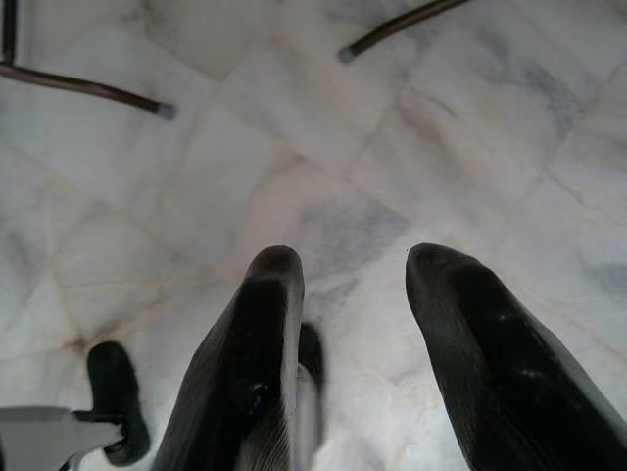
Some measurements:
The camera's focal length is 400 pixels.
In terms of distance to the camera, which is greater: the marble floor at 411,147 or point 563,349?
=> marble floor at 411,147
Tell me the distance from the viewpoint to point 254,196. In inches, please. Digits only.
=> 26.6
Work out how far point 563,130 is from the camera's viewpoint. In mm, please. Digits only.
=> 673
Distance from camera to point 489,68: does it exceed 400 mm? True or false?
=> True
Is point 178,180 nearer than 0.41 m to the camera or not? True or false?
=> False
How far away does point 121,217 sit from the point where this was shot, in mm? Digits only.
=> 678
